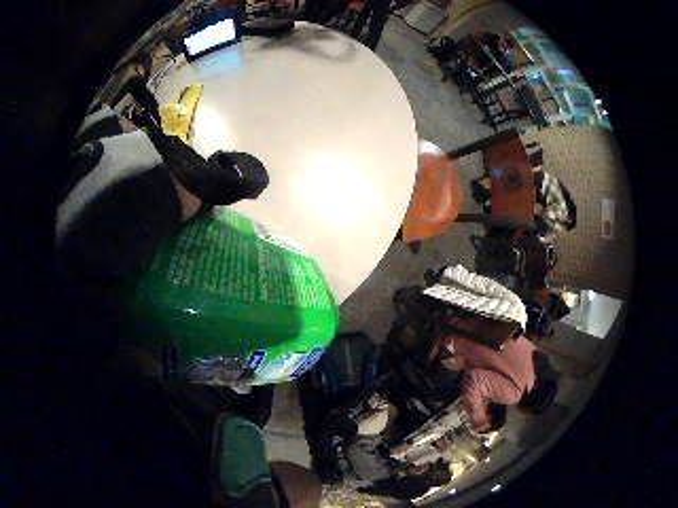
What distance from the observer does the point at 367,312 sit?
3.816 ft

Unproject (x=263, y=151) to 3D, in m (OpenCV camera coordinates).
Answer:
(-0.109, -0.127, 0.182)

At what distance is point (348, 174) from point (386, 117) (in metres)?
0.142

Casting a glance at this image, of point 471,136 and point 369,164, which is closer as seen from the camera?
point 369,164

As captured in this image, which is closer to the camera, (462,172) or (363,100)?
(363,100)

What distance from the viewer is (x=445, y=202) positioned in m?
0.631

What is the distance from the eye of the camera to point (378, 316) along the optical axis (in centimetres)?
119.4

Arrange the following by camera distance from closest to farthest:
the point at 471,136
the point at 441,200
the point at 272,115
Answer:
the point at 272,115 → the point at 441,200 → the point at 471,136

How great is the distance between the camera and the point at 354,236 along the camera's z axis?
227mm

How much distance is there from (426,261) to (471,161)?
142.4cm

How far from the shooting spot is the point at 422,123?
3.905 feet

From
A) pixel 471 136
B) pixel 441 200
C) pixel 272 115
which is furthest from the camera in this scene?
pixel 471 136

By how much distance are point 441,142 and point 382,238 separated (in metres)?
1.704

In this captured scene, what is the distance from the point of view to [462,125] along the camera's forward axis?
136.3 cm

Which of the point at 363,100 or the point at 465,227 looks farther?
the point at 465,227

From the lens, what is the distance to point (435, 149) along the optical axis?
1.996ft

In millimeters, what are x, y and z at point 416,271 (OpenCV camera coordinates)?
(609, 231, 1268)

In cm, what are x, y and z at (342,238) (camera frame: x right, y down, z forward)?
(-0.3, -0.9, 22.2)

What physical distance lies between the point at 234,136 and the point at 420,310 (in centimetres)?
128.7

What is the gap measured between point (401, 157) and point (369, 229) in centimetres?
13.8

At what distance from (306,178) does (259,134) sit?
3.83 inches

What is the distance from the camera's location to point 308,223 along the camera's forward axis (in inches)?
8.18

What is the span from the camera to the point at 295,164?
196 millimetres
